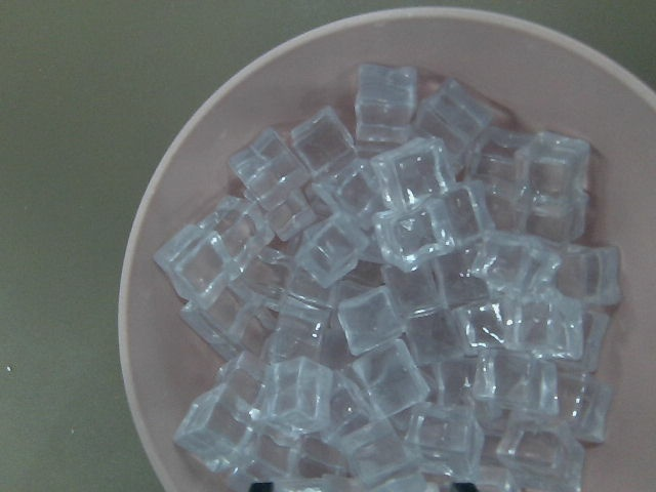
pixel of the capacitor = not in the image
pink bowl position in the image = [220, 128]
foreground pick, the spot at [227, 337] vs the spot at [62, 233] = spot at [227, 337]
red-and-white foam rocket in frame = no
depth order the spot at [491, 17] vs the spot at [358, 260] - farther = spot at [358, 260]
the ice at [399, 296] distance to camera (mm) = 197
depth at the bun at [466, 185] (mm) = not in this picture
